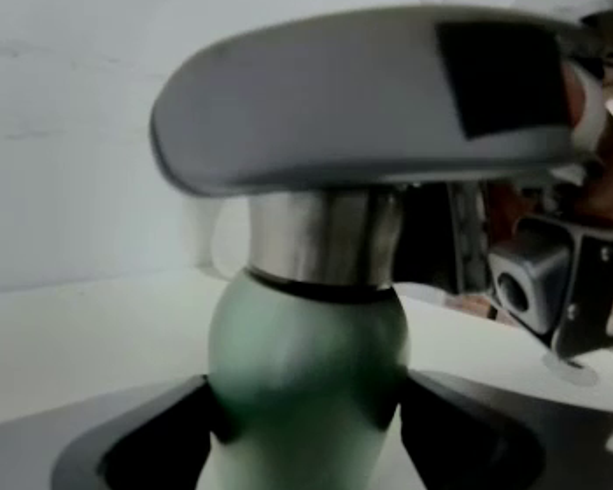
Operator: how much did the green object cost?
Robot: i can't tell its price from the photo.
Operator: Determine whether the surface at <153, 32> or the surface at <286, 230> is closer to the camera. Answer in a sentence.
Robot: Between the surface at <153, 32> and the surface at <286, 230>, the lens is nearest to the surface at <286, 230>.
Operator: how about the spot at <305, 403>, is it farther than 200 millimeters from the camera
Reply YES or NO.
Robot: NO
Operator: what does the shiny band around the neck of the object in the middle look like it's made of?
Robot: it looks like it's made of silvery metal.
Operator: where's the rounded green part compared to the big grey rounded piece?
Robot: the rounded green part is below the big grey piece.
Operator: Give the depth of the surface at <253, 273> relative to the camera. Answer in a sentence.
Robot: In camera coordinates, the surface at <253, 273> has a depth of 88 millimeters.
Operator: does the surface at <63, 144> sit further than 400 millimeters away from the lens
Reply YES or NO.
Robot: NO
